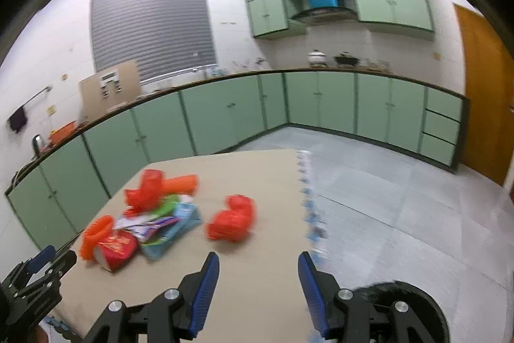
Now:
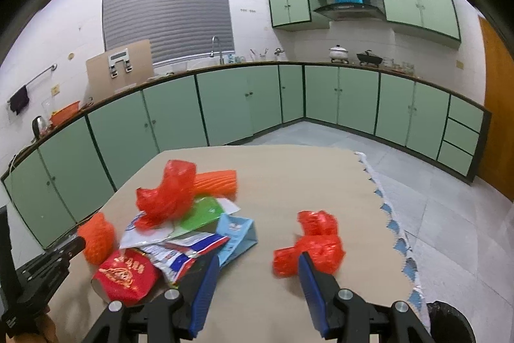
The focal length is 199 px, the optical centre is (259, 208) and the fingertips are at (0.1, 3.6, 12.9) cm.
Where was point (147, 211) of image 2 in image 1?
[132, 204]
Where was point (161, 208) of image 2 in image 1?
[141, 202]
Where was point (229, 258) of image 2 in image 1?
[180, 230]
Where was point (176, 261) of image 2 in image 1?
[146, 231]
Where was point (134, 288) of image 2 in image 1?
[122, 253]
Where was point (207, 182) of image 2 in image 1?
[173, 184]
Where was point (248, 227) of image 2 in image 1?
[194, 210]
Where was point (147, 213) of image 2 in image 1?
[132, 206]
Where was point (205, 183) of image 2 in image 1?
[172, 185]
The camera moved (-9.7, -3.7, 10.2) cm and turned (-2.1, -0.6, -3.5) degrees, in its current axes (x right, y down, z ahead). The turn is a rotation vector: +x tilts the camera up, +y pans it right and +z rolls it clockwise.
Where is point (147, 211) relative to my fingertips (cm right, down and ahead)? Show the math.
In image 1: (132, 204)
Lens distortion: too large to triangulate
Depth by eye ≈ 22.8 cm
Right of the camera ≈ -14.6 cm
Down from the camera ≈ 0.4 cm
Offset = (right, down, depth) − fingertips = (-14.6, 0.4, 22.8) − (0.1, 3.6, 12.9) = (-14.7, -3.2, 9.9) cm
Would the fingertips close on that exact spot? no
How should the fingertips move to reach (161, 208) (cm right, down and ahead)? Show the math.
In image 1: (141, 202)
Lens distortion: too large to triangulate
Depth by eye ≈ 22.7 cm
Right of the camera ≈ -12.3 cm
Down from the camera ≈ -0.1 cm
Offset = (right, down, depth) − fingertips = (-12.3, -0.1, 22.7) − (0.1, 3.6, 12.9) = (-12.4, -3.7, 9.8) cm
Would the fingertips close on that exact spot? no
